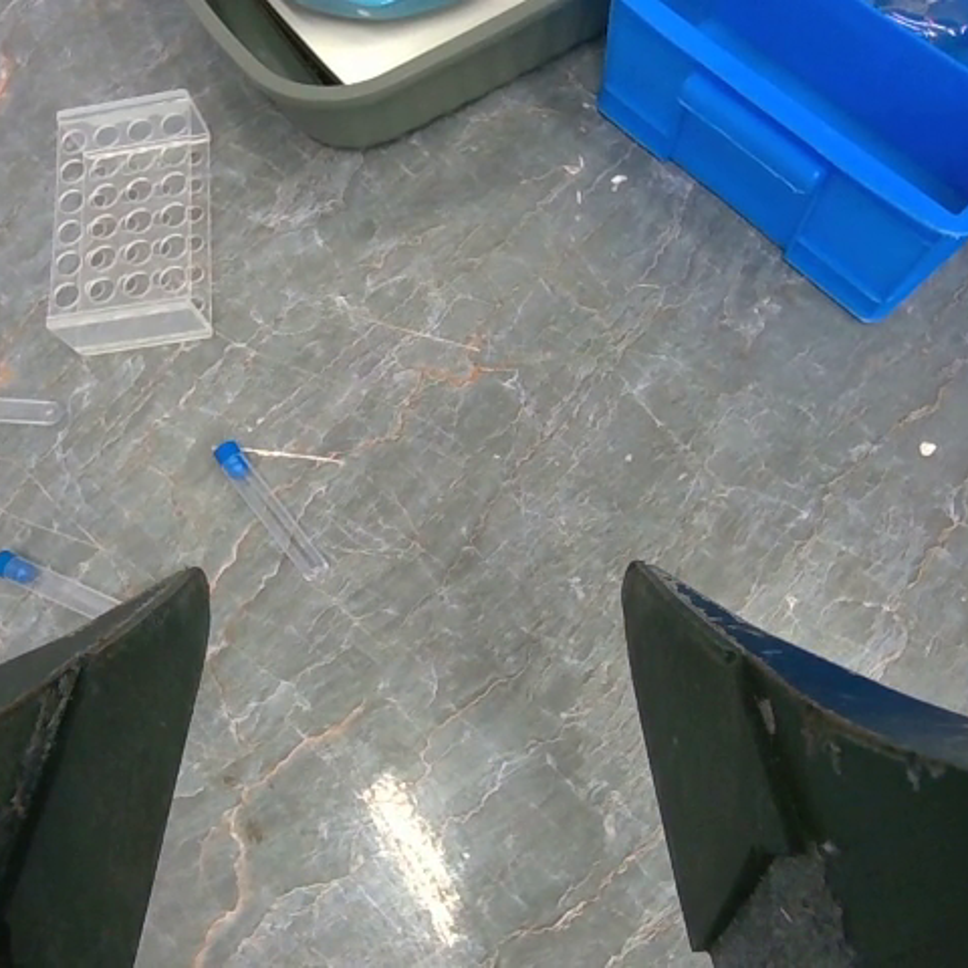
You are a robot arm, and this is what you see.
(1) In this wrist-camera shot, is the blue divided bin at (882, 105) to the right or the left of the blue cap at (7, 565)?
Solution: Right
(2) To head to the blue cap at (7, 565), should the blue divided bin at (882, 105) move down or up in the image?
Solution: Down
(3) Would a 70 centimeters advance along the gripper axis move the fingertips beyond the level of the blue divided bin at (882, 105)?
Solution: Yes
